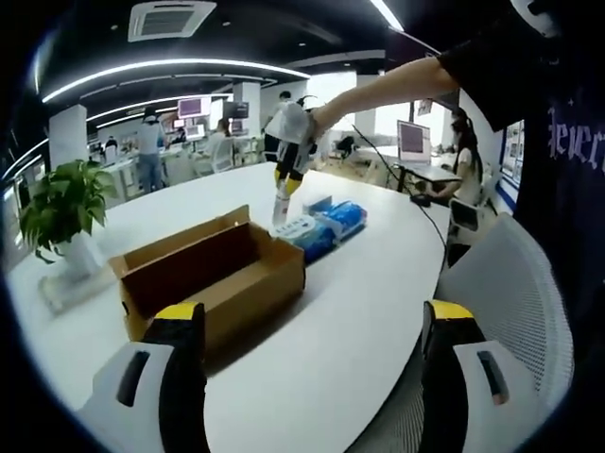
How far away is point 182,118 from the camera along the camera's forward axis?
2.499m

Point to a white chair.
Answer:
(515, 302)

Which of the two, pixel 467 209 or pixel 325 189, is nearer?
pixel 325 189

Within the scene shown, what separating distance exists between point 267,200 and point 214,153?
2244mm

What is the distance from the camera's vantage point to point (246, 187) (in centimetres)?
86.2

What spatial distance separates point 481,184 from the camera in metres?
1.225

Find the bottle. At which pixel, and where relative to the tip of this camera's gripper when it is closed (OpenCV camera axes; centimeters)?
[281,209], offset (-6.8, -7.1, 34.2)

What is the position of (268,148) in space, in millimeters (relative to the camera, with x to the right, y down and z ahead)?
(-687, -1131, 3056)

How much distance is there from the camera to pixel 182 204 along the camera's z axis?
67.7 centimetres

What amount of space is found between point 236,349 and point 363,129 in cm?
552.7

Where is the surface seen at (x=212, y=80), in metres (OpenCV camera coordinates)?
(-3.146, -4.374, 4.650)

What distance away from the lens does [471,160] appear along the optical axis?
119.7 centimetres

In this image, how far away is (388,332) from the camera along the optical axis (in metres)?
0.266

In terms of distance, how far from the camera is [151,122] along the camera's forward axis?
5.716ft

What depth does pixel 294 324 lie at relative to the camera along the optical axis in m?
0.285

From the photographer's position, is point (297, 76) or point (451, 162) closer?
point (451, 162)

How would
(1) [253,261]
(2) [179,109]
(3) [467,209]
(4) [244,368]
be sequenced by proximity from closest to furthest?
(4) [244,368] → (1) [253,261] → (3) [467,209] → (2) [179,109]

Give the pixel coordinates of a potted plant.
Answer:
(61, 212)

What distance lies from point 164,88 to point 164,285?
6.750 m

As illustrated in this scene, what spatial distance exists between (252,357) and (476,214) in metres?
1.868

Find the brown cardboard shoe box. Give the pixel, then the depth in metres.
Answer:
[213, 274], 0.349 metres
